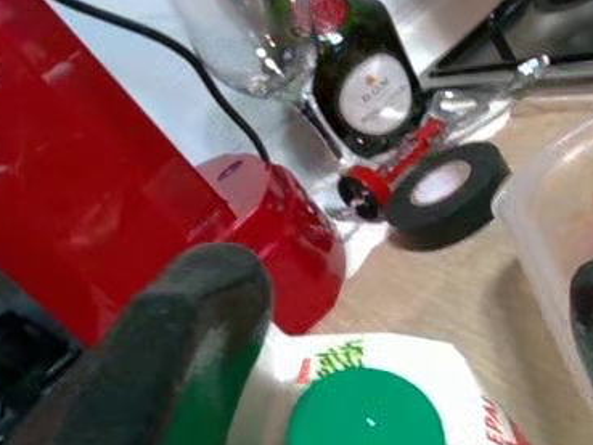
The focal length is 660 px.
As seen in the photo, which lies farther from the camera: the dark bottle near (346, 39) or the red appliance near (42, 155)? Reply in plain English.
The dark bottle, it's more distant.
camera to the surface at (449, 53) distance pls
Round it. Reply in plain English.
Looks like 53 centimeters.
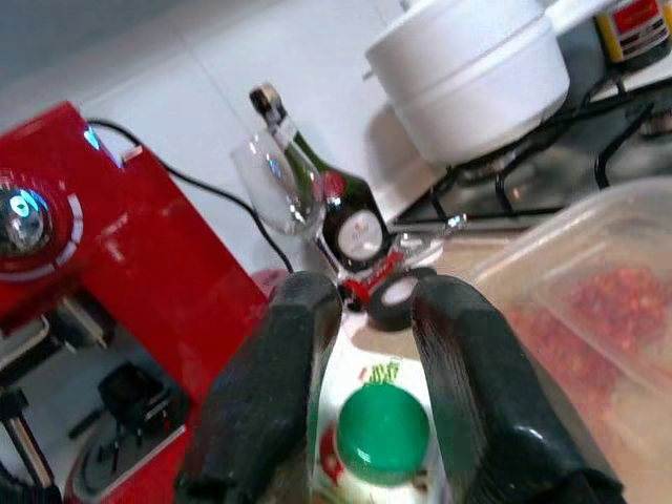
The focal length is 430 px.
As seen in the photo, which lies farther from the camera: the surface at (396, 91) or the green cap near (382, 434)? Reply in plain English.
The surface at (396, 91), it's more distant.
camera to the surface at (473, 298) distance pls
Round it. Reply in plain English.
Looks like 8 centimeters.
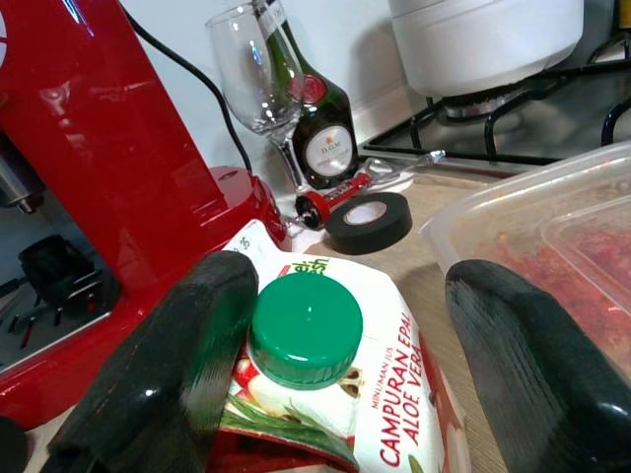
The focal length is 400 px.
As seen in the photo, which lies farther from the camera: the surface at (133, 46) or the bottle near (320, 118)? Reply in plain English.
The bottle near (320, 118), it's more distant.
camera to the green-capped aloe vera carton near (345, 395) distance pls
Round it. Reply in plain English.
Looks like 9 centimeters.
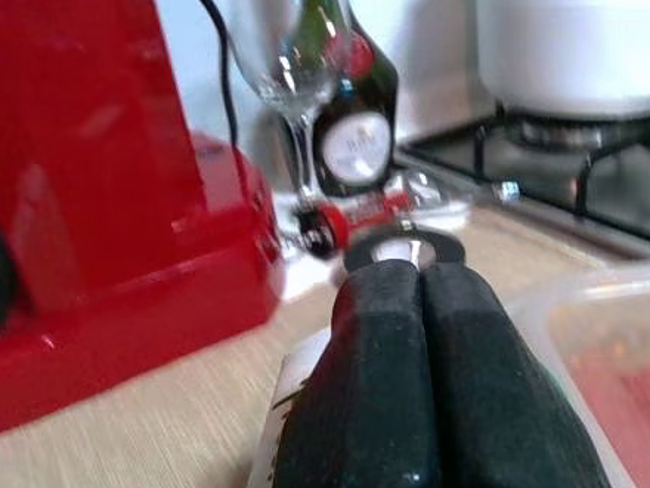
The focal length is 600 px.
As seen in the photo, which lies farther from the camera: the surface at (417, 368) or the surface at (582, 201)? Reply in plain English.
The surface at (582, 201), it's more distant.
camera to the surface at (646, 113) distance pls
Round it. Reply in plain English.
Looks like 45 centimeters.
